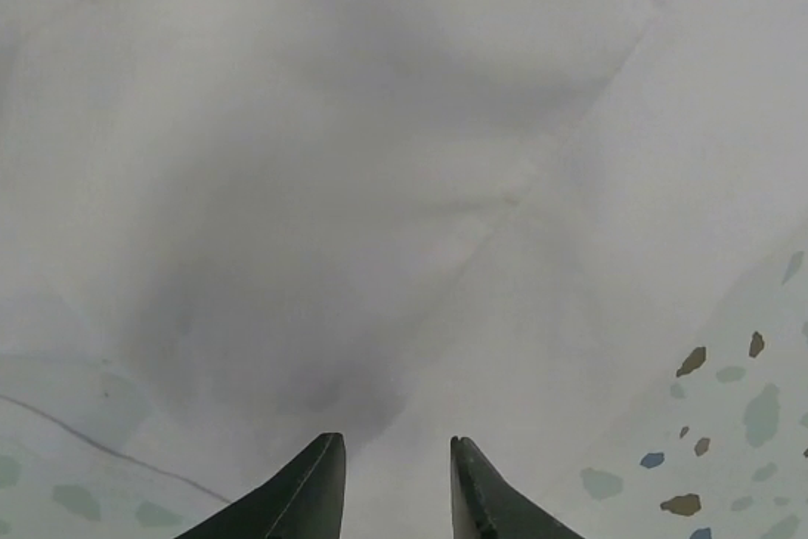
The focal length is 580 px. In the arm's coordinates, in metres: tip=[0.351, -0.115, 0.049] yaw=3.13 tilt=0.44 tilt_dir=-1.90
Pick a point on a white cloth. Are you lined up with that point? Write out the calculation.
White cloth: pixel (399, 220)
Where the gripper would land: (382, 377)
Gap right in the image: about 0.006 m
Gap up in the image: about 0.050 m
Image right, in the arm's axes = (cos(yaw), sin(yaw)) = (cos(3.13), sin(3.13)) = (-1.000, 0.012)
Image up, in the arm's axes = (-sin(yaw), cos(yaw)) = (-0.012, -1.000)
Move = gap right * image right + gap up * image up = 0.006 * (-1.000, 0.012) + 0.050 * (-0.012, -1.000) = (-0.007, -0.050) m
Target = tip + move = (0.351, -0.115) + (-0.007, -0.050) = (0.344, -0.165) m
Length of the move = sqrt((-0.007)^2 + (-0.050)^2) = 0.050 m
Lined up (within 0.02 m)? 0.050 >= 0.02, so no
